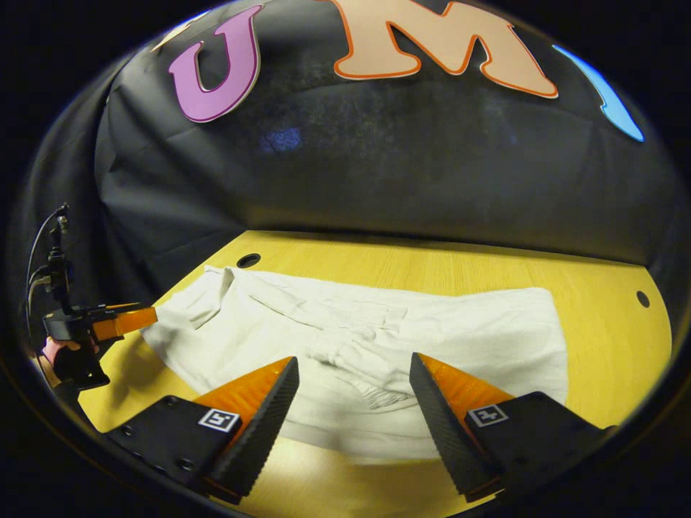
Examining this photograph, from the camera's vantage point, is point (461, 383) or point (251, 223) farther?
point (251, 223)

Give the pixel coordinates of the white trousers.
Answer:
(351, 338)

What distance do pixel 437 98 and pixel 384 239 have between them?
29.6 centimetres

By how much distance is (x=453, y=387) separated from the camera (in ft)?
0.300

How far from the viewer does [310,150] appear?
319 millimetres

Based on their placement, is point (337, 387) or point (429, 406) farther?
point (337, 387)

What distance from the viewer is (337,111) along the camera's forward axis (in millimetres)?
263

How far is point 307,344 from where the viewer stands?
8.91 inches

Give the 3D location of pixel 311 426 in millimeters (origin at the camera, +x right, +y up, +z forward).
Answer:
(-31, -161, 145)

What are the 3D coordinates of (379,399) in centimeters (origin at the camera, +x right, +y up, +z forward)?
(2.8, -13.6, 16.2)

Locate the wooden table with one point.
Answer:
[603, 316]

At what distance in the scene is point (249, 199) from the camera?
424 millimetres

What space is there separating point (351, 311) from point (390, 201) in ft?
0.662

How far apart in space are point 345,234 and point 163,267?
0.539m

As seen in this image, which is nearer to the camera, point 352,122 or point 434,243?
point 352,122

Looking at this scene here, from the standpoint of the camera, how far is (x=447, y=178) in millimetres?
291

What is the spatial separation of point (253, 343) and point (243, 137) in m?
0.362

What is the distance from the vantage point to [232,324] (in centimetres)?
26.0

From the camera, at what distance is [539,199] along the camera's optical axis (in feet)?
0.815
